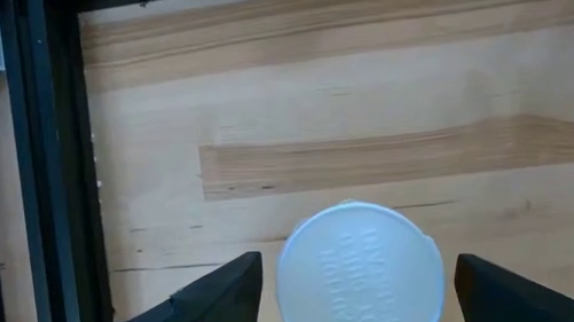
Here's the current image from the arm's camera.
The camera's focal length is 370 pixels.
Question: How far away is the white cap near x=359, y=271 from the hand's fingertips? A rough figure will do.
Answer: around 1 cm

